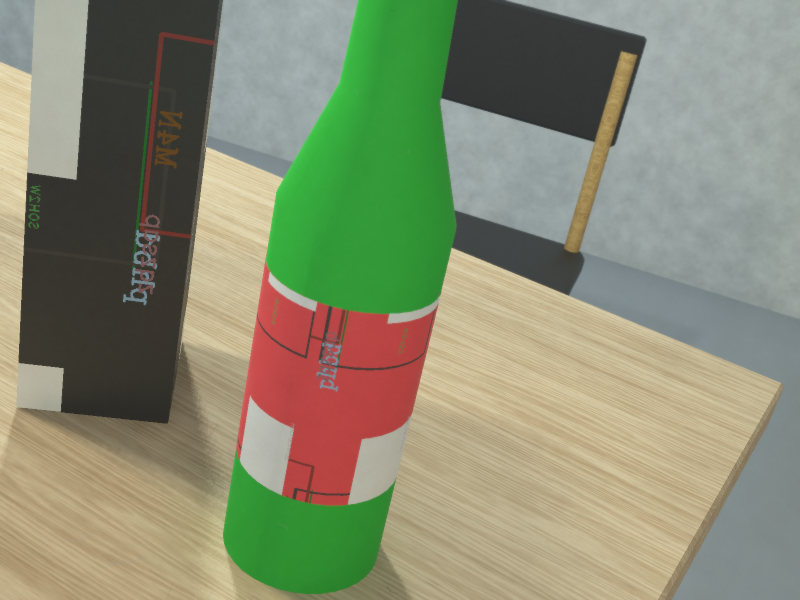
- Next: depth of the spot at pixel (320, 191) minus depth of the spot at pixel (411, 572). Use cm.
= -7.9
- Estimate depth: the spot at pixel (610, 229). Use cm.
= 313.1
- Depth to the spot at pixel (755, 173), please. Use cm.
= 293.7
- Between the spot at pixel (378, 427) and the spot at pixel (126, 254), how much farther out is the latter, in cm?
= 6.3
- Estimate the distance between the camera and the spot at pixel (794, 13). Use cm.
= 275.9
